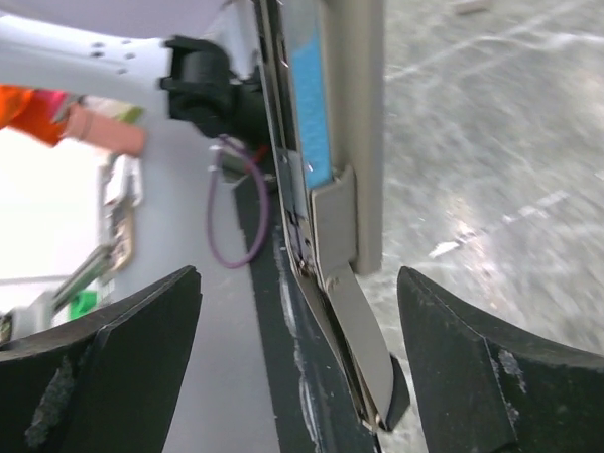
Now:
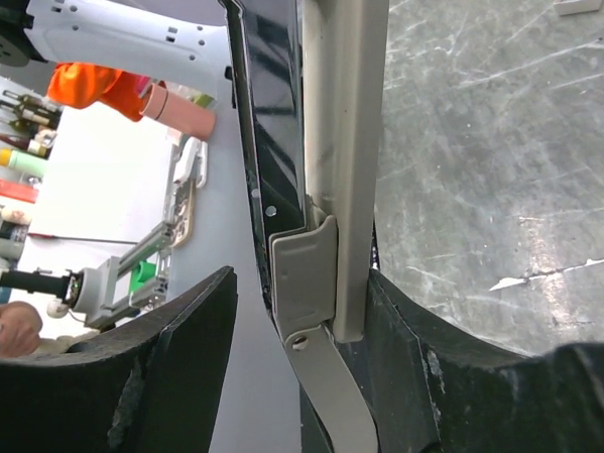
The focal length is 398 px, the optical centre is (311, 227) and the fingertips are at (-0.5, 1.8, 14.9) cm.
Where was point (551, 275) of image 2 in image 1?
[478, 235]
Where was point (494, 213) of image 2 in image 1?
[425, 189]
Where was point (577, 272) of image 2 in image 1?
[499, 229]
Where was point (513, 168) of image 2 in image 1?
[435, 148]
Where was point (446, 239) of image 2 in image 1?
[386, 218]
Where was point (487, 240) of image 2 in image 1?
[422, 214]
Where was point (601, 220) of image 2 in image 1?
[511, 182]
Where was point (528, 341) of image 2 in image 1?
[469, 295]
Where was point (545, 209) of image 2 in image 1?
[466, 179]
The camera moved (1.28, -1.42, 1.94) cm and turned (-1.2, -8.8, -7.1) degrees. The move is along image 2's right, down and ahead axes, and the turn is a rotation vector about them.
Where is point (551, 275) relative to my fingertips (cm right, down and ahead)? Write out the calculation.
Same point in image 1: (478, 235)
Lens distortion: small
Corrected for the turn = (478, 235) rotated by (1.2, 8.8, 7.1) degrees = (553, 253)
Disparity in y = 253 - 275 = -22 px
Pixels from centre = 253 - 227 = 26 px
Depth = (focal length × move down - pixels from centre × move ahead) / disparity = (398 × (-1.42) - 26 × 1.94) / (-22) = (-565.16 - 50.44) / (-22) = -615.6 / (-22) = 28.0 cm
Right of the camera = (x - centre x) × depth / focal length = (551 - 311) × 28.0 / 398 = 16.9 cm
Down from the camera = (y - centre y) × depth / focal length = (275 - 227) × 28.0 / 398 = 3.4 cm
From the fingertips = (right, down, depth) - fingertips = (16.9, 3.4, 28.0) - (-0.5, 1.8, 14.9) = (17.4, 1.6, 13.1) cm
Is that point where the fingertips would close? no
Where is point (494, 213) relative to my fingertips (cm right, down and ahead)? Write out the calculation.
Same point in image 1: (425, 189)
Lens distortion: small
Corrected for the turn = (425, 189) rotated by (1.2, 8.8, 7.1) degrees = (500, 197)
Disparity in y = 197 - 213 = -16 px
Pixels from centre = 197 - 227 = -30 px
Depth = (focal length × move down - pixels from centre × move ahead) / disparity = (398 × (-1.42) - (-30) × 1.94) / (-16) = (-565.16 - (-58.2)) / (-16) = -506.96 / (-16) = 31.7 cm
Right of the camera ≈ 14.7 cm
Down from the camera ≈ -1.2 cm
From the fingertips = (right, down, depth) - fingertips = (14.7, -1.2, 31.7) - (-0.5, 1.8, 14.9) = (15.2, -3.0, 16.8) cm
Is that point where the fingertips would close? no
